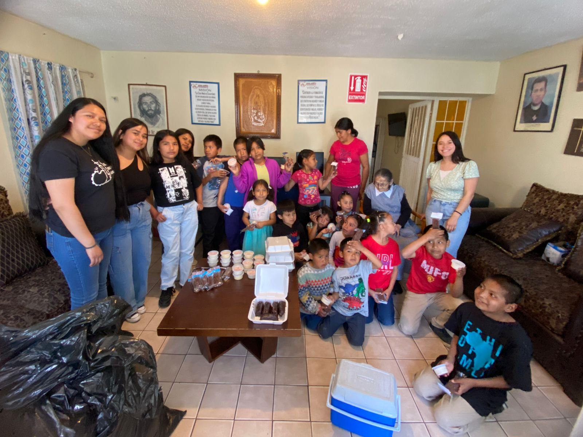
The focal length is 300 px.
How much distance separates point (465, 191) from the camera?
2291 millimetres

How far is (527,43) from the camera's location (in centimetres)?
272

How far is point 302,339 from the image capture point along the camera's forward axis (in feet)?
6.61

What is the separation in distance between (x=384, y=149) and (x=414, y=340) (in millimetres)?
4859

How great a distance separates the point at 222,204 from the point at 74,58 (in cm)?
215

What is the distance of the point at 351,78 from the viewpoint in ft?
11.5

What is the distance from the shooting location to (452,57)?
333 centimetres

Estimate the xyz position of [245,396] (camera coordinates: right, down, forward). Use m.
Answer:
(-0.25, 0.96, 1.60)

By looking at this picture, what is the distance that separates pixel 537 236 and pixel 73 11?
395cm

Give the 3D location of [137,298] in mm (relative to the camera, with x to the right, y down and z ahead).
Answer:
(-1166, 603, 2256)

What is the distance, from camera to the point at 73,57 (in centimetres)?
297

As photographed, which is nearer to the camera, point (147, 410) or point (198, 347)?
point (147, 410)

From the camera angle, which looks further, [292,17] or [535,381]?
[292,17]

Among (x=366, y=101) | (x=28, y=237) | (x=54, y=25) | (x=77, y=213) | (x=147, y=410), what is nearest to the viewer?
(x=147, y=410)

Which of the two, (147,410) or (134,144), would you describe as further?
(134,144)

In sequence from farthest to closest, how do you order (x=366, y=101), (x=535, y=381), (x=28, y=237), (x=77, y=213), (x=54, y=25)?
(x=366, y=101)
(x=54, y=25)
(x=28, y=237)
(x=535, y=381)
(x=77, y=213)

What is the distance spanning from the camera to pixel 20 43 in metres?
2.38

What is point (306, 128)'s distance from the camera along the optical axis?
12.1 ft

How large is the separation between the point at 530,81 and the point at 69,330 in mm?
4140

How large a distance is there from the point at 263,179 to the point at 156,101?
6.48ft

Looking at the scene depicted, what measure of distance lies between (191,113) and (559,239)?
12.7 feet

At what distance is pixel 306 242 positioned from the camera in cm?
271

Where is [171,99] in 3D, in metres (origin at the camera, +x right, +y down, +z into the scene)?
(-1.44, -1.44, 3.58)
